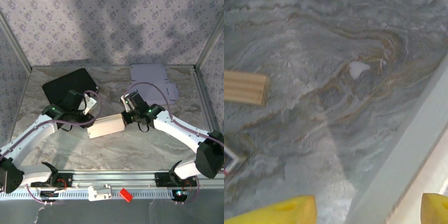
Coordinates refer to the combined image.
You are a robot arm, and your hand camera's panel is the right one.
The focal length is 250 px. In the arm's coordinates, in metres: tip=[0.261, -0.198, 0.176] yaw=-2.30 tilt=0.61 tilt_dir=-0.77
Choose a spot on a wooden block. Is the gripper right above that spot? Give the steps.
Wooden block: pixel (235, 86)
Where the gripper would land: (363, 174)
Offset right in the image ~ -0.125 m
Offset up in the image ~ 0.086 m
Image right, in the arm's axes = (cos(yaw), sin(yaw)) = (cos(-2.30), sin(-2.30)) = (-0.666, -0.746)
Image up, in the arm's axes = (-sin(yaw), cos(yaw)) = (0.746, -0.666)
Move = offset right * image right + offset up * image up = -0.125 * (-0.666, -0.746) + 0.086 * (0.746, -0.666) = (0.147, 0.036) m
New position = tip + move = (0.261, -0.198) + (0.147, 0.036) = (0.408, -0.162) m
Distance to move = sqrt(0.147**2 + 0.036**2) = 0.151 m
Lined up (within 0.02 m)? 0.151 >= 0.02, so no
